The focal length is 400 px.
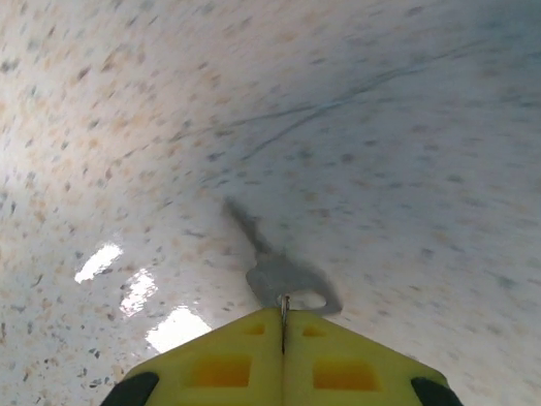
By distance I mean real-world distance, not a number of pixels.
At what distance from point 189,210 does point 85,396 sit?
0.074 metres

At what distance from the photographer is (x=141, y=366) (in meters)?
0.069

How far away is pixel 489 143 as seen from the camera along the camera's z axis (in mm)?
130

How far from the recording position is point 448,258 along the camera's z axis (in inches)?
5.23

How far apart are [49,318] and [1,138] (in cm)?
6.4

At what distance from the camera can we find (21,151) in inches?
5.45

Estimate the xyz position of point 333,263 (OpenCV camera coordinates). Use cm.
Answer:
(2.1, 2.0, 13.5)

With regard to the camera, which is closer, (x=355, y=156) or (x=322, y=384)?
(x=322, y=384)

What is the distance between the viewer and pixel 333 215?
0.134 meters

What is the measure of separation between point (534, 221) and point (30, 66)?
0.178 m

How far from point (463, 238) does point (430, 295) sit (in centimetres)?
2.2

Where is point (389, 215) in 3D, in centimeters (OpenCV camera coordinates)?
(4.0, 0.4, 13.3)

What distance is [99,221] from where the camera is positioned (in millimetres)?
138

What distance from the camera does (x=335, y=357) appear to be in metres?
0.072

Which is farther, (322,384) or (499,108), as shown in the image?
(499,108)

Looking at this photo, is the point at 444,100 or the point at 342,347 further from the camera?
the point at 444,100

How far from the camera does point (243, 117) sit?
0.439 feet

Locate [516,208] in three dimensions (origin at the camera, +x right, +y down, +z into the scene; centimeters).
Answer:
(8.1, 0.2, 13.1)

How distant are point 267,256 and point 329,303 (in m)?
0.026

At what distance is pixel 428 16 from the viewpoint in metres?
0.128
